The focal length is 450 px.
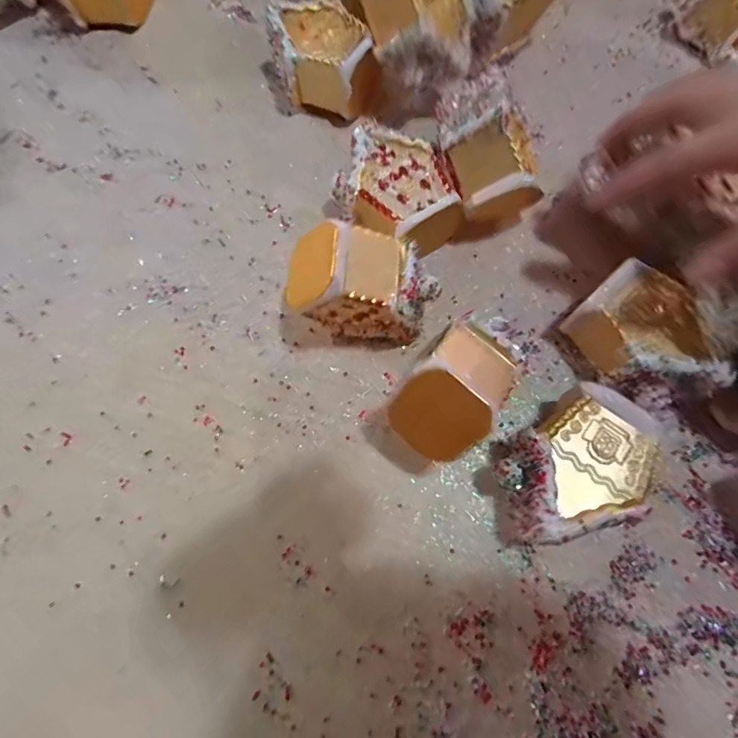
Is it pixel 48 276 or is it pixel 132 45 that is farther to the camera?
pixel 132 45

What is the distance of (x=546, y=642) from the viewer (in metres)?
0.238

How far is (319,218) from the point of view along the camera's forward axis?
12.40 inches

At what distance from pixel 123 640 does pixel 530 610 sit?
8.50 inches

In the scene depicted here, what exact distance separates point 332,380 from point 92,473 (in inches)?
5.89

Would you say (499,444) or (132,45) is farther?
(132,45)

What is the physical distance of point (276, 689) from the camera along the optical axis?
0.232 m

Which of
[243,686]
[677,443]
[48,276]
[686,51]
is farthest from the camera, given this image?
[686,51]

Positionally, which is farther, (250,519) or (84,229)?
(84,229)

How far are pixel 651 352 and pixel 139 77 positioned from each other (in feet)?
1.361

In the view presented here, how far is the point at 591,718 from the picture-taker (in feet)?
0.747

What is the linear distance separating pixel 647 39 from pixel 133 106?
41.5cm

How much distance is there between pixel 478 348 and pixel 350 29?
251 millimetres

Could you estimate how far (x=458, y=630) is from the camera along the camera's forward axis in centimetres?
24.0

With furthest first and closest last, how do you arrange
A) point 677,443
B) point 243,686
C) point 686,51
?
1. point 686,51
2. point 677,443
3. point 243,686

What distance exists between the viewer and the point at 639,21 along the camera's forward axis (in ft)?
1.228

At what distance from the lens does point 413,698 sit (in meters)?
0.231

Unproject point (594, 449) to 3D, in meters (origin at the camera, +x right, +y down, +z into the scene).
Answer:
(0.114, 0.040, 0.227)

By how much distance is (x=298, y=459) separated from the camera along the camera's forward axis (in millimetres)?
265

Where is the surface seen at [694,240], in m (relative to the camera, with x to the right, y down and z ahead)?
(0.202, -0.080, 0.280)

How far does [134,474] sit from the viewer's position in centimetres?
26.3

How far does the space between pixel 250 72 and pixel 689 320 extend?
36.0 centimetres

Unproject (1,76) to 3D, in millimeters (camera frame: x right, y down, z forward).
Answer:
(-289, -230, 354)
